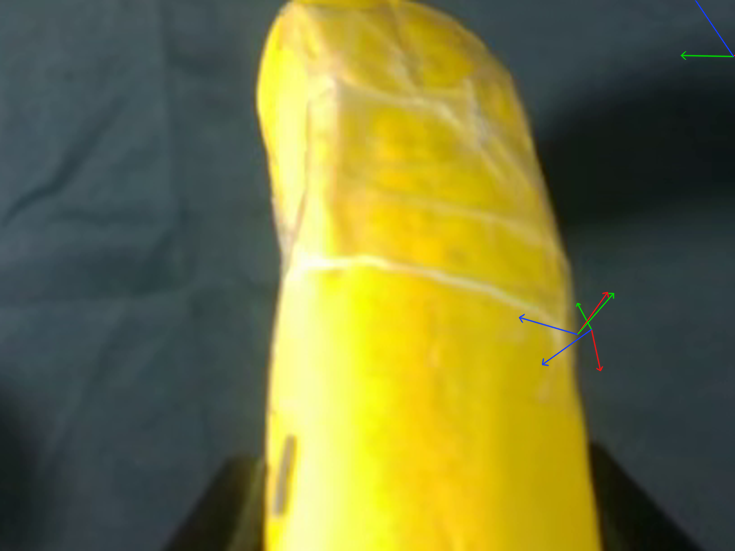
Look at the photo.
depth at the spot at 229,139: 12.0 inches
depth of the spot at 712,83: 9.4 inches
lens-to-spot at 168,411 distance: 12.3 inches
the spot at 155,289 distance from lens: 12.3 inches
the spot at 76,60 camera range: 12.7 inches
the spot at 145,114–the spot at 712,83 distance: 6.3 inches
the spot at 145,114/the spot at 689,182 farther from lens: The spot at 145,114
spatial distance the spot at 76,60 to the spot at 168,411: 4.3 inches
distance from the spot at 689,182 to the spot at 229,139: 5.0 inches
